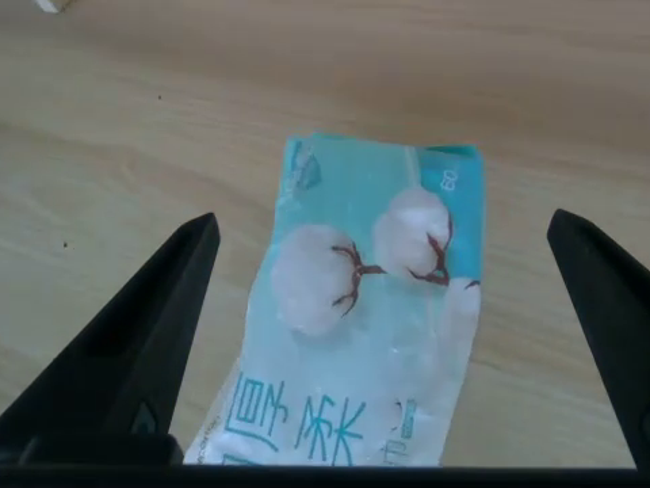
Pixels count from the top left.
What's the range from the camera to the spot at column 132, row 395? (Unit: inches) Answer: 3.0 inches
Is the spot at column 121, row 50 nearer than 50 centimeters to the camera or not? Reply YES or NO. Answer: YES
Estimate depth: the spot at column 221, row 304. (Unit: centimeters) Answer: 27.4 centimeters
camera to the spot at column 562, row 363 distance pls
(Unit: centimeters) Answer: 22.3 centimeters
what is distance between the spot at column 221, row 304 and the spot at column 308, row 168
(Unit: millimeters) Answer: 102 millimeters
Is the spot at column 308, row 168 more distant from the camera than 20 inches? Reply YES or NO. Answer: NO
